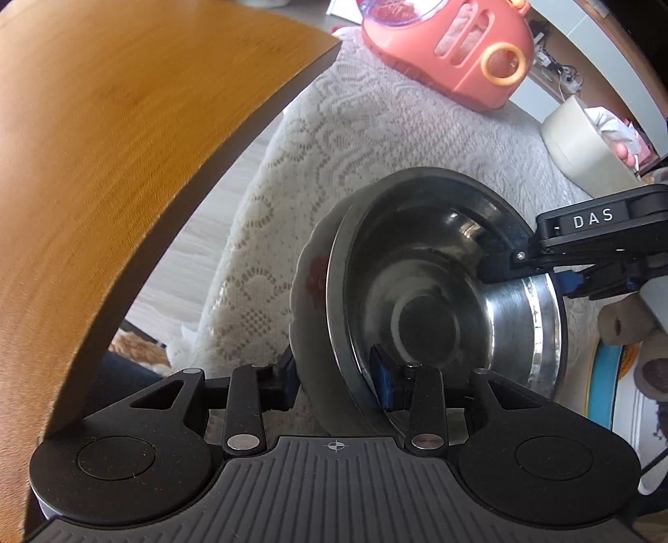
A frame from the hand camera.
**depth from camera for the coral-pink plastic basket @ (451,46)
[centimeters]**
25.5

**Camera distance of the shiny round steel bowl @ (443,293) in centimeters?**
19.4

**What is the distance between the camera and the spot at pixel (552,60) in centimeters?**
115.1

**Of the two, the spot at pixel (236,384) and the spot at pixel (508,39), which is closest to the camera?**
spot at pixel (236,384)

